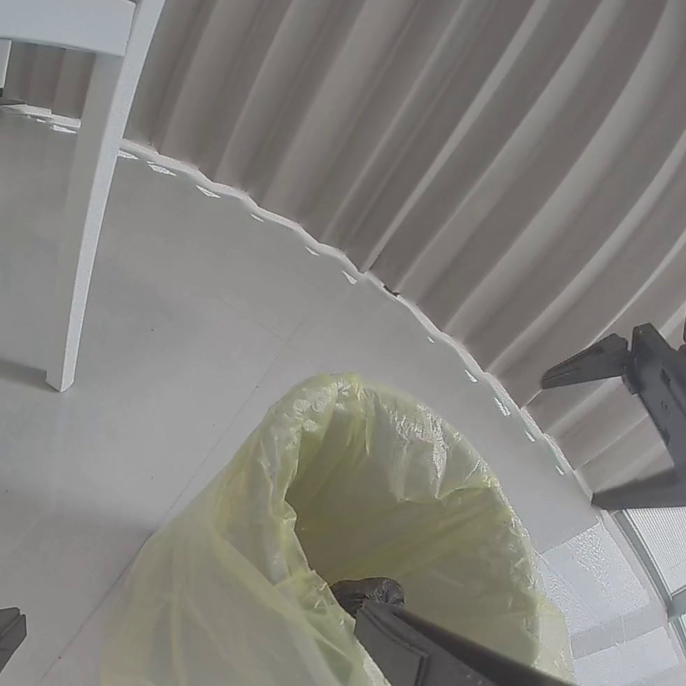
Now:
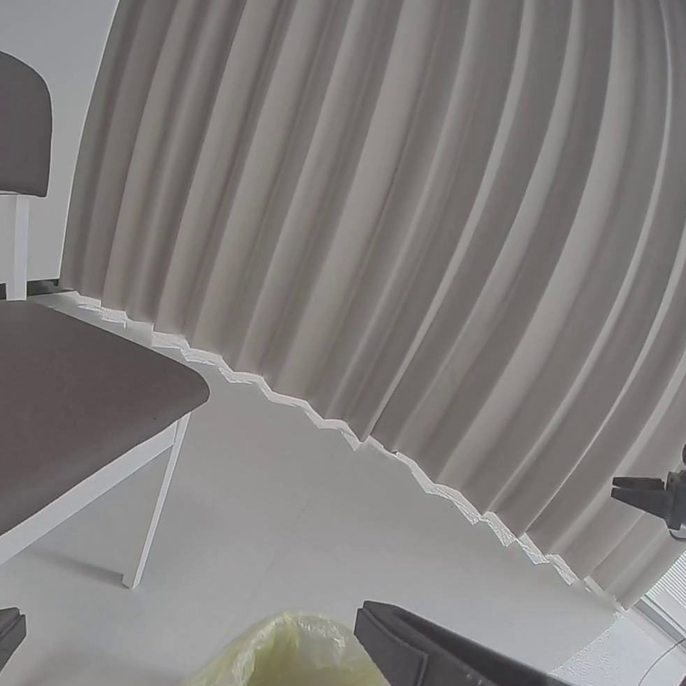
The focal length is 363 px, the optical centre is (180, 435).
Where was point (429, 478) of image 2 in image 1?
[434, 326]
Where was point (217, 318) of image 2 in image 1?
[193, 126]
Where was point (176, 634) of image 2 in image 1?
[127, 458]
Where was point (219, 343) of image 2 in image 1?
[195, 152]
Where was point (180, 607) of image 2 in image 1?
[133, 421]
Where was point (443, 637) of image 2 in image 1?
on the gripper
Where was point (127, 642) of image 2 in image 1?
[49, 468]
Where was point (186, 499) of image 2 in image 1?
[146, 293]
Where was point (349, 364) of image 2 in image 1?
[353, 181]
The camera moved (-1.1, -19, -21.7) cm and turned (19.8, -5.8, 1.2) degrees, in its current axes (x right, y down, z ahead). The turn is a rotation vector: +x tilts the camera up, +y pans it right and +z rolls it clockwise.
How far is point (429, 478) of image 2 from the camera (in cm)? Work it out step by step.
In image 1: (434, 326)
Lens distortion: too large to triangulate
Estimated depth ~ 133.8 cm
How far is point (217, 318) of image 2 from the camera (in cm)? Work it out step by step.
In image 1: (193, 126)
Lens distortion: too large to triangulate
Estimated depth ~ 162.9 cm
